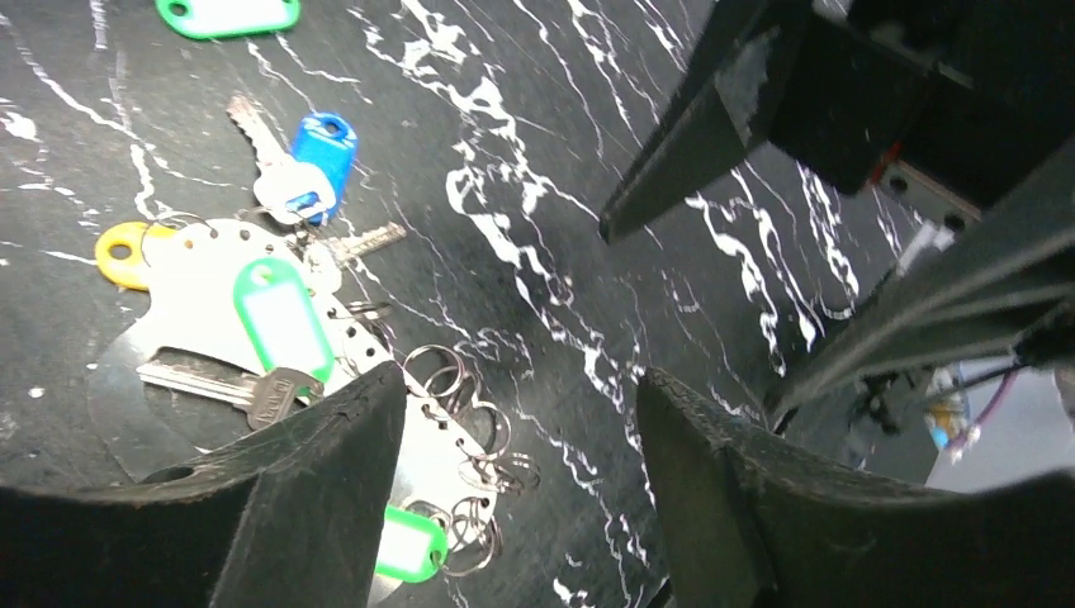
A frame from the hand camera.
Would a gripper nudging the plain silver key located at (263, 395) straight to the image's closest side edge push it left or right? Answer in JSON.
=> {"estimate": "left"}
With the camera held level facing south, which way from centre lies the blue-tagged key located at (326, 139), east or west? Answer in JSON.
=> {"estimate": "east"}
